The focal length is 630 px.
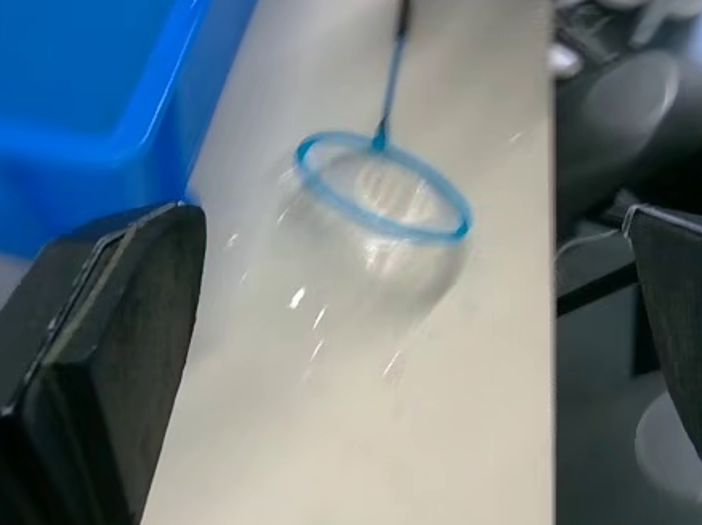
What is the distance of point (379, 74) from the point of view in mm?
308

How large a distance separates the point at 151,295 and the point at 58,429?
0.74 inches

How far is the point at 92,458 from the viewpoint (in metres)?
0.064

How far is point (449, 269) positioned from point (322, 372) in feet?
0.226

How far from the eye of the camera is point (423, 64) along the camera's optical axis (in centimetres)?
31.6

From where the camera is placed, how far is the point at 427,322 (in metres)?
0.244

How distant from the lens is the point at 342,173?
27.1cm

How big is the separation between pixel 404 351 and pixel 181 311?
158 millimetres

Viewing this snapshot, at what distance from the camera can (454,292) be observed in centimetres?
25.2

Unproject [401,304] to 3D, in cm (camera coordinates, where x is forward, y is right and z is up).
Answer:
(24.7, 2.0, -1.7)

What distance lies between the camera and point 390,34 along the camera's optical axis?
1.072 ft

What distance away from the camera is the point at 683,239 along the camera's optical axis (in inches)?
3.25

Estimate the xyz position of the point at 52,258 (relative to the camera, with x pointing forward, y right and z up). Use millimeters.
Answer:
(70, -33, 0)

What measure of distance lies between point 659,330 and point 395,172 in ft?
0.636

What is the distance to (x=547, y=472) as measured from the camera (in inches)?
8.62

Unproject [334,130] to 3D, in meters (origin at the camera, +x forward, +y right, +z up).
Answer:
(0.283, -0.008, 0.060)
